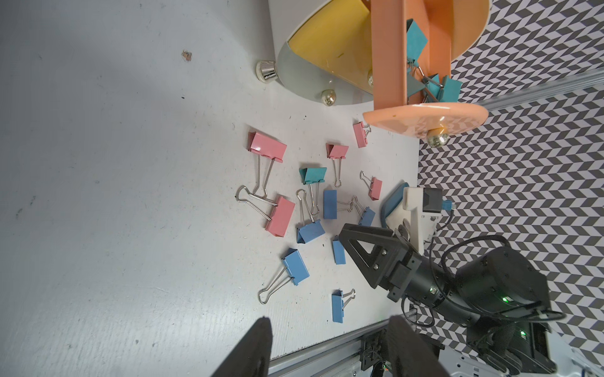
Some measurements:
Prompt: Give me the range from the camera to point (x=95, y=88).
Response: 18.2 centimeters

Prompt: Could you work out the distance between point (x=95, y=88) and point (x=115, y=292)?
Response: 16.8 centimeters

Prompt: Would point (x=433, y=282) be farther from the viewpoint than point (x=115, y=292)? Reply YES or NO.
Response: YES

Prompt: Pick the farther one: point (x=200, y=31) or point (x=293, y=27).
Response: point (x=200, y=31)

